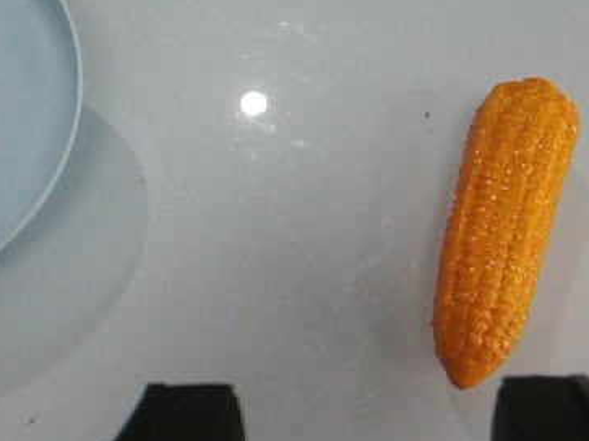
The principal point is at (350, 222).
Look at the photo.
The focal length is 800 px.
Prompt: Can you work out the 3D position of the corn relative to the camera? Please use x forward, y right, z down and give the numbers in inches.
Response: (13.1, 2.8, -1.4)

